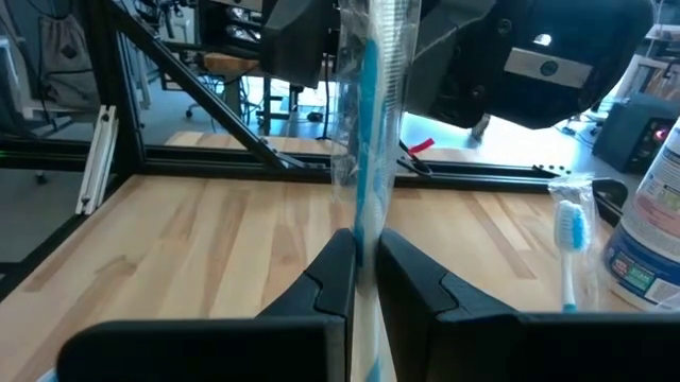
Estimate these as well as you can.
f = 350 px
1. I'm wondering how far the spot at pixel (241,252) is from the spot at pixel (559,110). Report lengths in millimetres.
336 mm
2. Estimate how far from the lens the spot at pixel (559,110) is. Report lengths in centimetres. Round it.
15 cm
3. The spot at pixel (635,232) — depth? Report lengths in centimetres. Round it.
36 cm
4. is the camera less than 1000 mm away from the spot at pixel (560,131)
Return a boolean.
false
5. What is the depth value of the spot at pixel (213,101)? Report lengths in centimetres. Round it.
48 cm
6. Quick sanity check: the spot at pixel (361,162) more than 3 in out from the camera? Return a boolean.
true
